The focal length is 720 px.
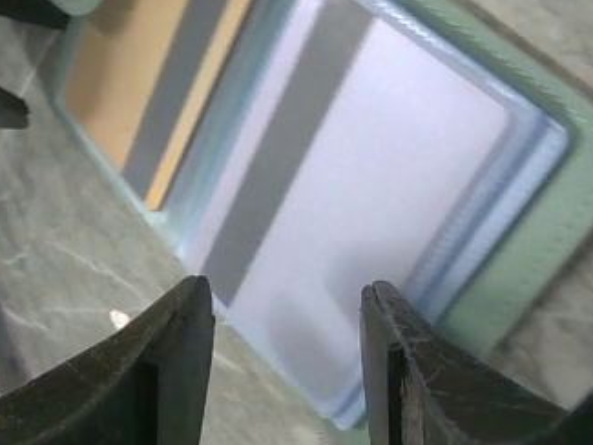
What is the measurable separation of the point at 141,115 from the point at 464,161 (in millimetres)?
102

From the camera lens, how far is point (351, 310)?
0.540 feet

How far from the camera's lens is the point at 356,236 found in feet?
0.519

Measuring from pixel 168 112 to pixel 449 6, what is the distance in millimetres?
85

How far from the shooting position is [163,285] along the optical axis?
0.223 metres

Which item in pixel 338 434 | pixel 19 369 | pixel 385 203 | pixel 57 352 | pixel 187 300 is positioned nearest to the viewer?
pixel 187 300

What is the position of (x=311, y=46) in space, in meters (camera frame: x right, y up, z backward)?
(0.003, 0.038, -0.155)

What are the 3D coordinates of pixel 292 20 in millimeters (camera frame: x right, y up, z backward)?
(-1, 45, -159)

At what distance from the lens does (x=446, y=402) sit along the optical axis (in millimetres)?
82

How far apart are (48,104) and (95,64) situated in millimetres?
39

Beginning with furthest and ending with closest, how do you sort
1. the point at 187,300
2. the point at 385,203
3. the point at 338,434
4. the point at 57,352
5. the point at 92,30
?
the point at 57,352
the point at 92,30
the point at 338,434
the point at 385,203
the point at 187,300

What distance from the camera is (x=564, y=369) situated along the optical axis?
145 mm

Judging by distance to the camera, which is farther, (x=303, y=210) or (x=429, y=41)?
(x=303, y=210)

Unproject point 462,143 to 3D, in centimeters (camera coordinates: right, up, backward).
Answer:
(3.2, 1.5, -13.8)

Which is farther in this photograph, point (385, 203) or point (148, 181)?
point (148, 181)

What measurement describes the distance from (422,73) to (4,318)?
0.224 metres

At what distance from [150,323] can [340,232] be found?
0.057 metres

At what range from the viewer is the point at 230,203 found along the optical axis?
18.3 cm

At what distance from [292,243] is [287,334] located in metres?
0.024

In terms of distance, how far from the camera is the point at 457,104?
0.137m

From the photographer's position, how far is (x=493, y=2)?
0.139 metres

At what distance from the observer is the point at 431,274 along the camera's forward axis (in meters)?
0.149

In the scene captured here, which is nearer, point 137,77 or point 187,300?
point 187,300
